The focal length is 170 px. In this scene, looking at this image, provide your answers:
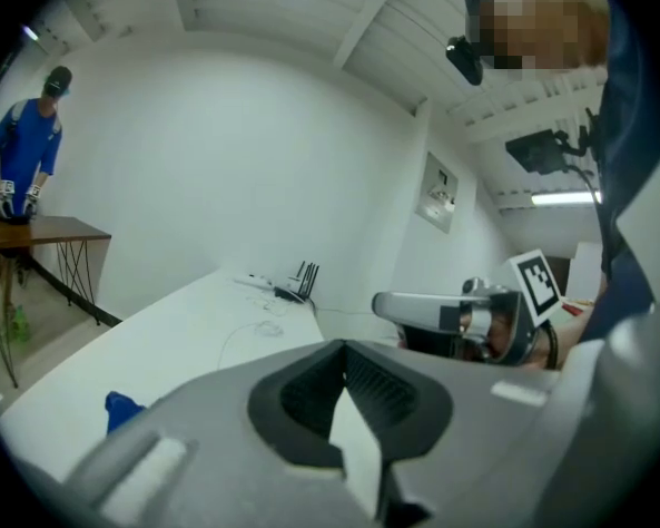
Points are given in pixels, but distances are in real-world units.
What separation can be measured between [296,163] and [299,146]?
5.12 inches

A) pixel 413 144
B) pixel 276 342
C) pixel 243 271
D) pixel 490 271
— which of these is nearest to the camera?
pixel 276 342

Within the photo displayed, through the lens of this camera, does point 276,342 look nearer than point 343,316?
Yes

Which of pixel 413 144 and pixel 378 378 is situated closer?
pixel 378 378

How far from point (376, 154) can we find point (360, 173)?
0.24 meters

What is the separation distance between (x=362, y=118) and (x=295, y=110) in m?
0.53

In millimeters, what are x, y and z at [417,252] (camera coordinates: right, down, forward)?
(662, -86, 1172)

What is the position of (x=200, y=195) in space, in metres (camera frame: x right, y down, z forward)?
(-0.816, -0.425, 0.863)

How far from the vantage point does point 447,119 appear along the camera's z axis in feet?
3.67

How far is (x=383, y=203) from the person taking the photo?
3.968 feet

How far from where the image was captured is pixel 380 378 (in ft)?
0.24

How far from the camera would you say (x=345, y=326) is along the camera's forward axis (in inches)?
48.69

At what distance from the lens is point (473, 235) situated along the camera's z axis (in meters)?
1.63

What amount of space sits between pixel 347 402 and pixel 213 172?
4.294 feet

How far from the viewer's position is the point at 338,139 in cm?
105.0

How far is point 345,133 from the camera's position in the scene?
1.05 meters

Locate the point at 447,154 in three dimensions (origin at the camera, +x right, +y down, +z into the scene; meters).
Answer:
(1.071, -0.996, 1.158)

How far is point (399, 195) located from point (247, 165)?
112.2 cm

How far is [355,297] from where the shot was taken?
123.9 cm

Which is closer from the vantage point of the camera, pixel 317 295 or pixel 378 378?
pixel 378 378

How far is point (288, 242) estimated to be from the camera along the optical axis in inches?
42.08

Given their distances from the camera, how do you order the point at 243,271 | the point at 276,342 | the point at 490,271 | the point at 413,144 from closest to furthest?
the point at 276,342, the point at 243,271, the point at 413,144, the point at 490,271

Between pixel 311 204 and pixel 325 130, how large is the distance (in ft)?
1.89
